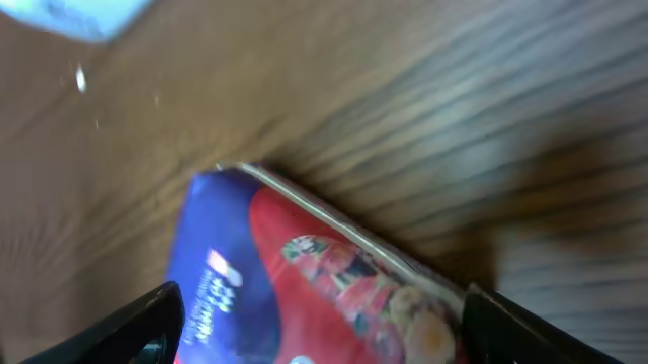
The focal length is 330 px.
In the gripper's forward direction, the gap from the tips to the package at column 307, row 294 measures 0.6 centimeters.
